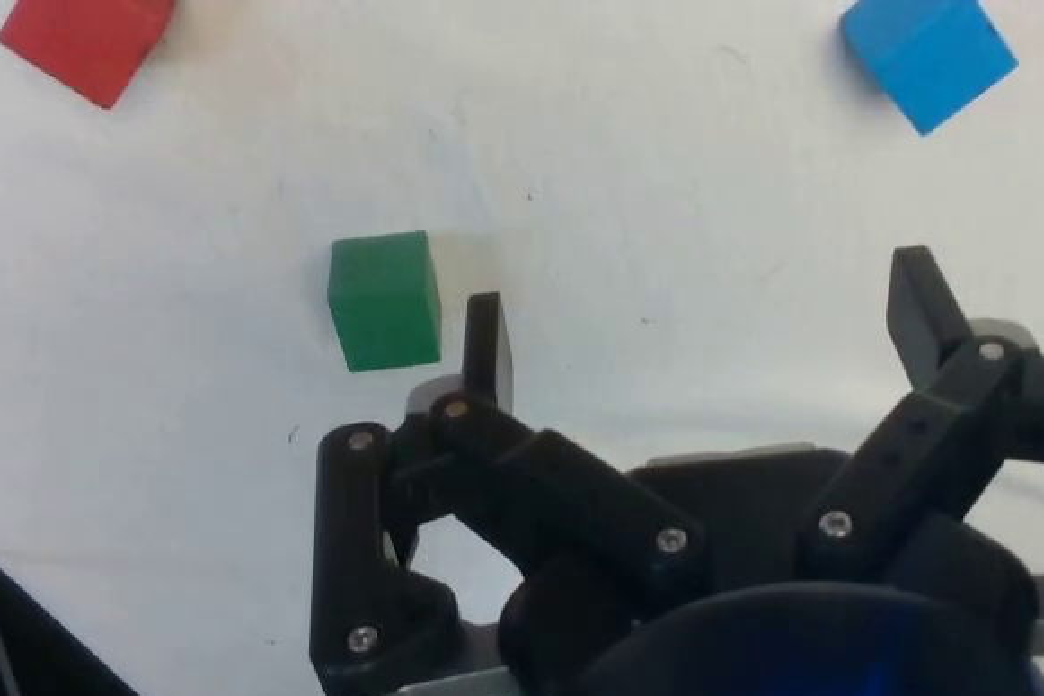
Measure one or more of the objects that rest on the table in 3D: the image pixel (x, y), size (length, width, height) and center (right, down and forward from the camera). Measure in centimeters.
- green cube: [383, 299], [5.3, 4.9, 5.0], [-6.8, -2.6, 57.5] cm

